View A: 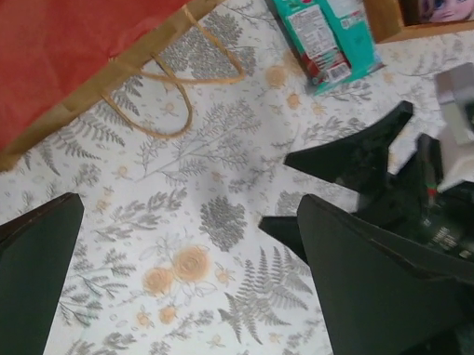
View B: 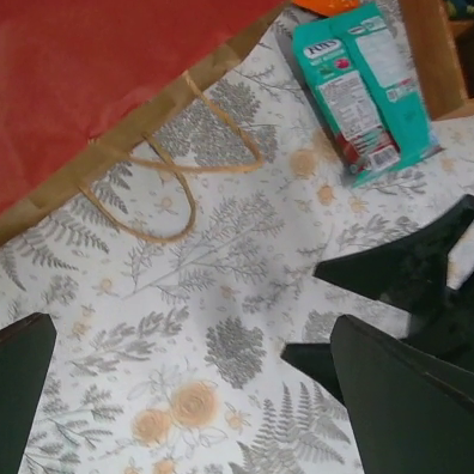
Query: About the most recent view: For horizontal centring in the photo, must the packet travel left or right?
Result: left
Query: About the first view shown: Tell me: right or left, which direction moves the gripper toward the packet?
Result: right
